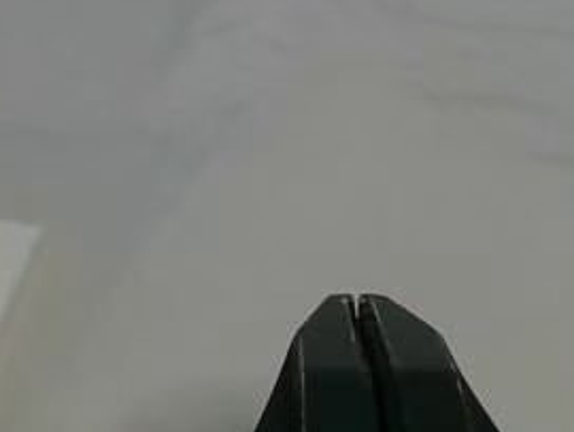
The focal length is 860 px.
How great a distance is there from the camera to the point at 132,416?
35.0 cm

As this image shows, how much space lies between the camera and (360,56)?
43.8 centimetres

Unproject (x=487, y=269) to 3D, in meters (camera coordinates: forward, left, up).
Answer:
(0.359, -0.084, -0.022)

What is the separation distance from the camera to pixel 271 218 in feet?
1.286

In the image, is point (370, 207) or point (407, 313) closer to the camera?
point (407, 313)

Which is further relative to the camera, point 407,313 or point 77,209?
point 77,209

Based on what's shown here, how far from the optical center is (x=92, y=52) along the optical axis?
477 mm

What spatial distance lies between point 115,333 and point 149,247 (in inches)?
1.72

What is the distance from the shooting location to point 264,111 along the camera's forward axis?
428 millimetres

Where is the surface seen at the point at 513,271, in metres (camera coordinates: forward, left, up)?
(0.356, -0.094, -0.023)

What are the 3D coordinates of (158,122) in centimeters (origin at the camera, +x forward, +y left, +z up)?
(43.8, 6.5, 4.8)

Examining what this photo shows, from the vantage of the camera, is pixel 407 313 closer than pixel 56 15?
Yes

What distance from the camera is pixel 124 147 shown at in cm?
43.3

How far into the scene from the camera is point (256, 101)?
17.08 inches

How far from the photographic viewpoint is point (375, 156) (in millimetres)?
401

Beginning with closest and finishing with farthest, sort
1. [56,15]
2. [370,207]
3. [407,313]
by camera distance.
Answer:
[407,313]
[370,207]
[56,15]

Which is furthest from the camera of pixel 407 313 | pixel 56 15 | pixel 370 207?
pixel 56 15

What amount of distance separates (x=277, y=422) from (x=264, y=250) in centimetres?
30.0

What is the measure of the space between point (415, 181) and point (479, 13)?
0.111 meters

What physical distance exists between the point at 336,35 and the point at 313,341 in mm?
375

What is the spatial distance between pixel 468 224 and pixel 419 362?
0.967 feet

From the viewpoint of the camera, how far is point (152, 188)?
41.4 cm

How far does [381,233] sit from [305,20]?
0.469 ft
